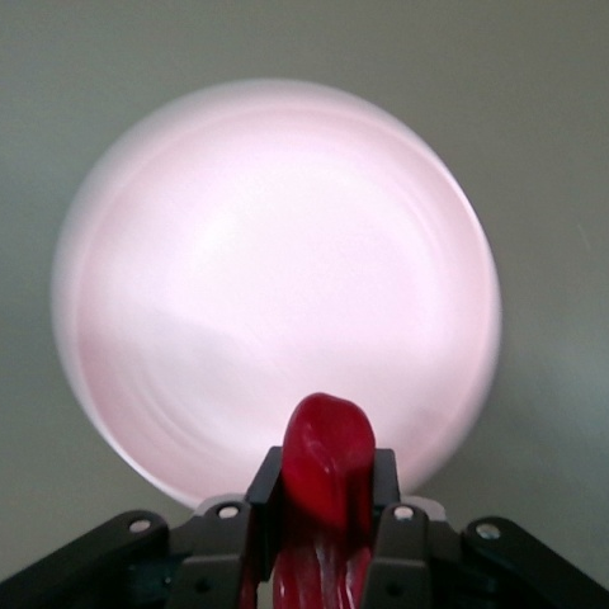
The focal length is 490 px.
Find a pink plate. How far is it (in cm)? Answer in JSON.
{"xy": [270, 248], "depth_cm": 23.9}
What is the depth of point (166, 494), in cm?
24.2
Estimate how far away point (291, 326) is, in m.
0.238
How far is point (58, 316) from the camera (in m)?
0.243
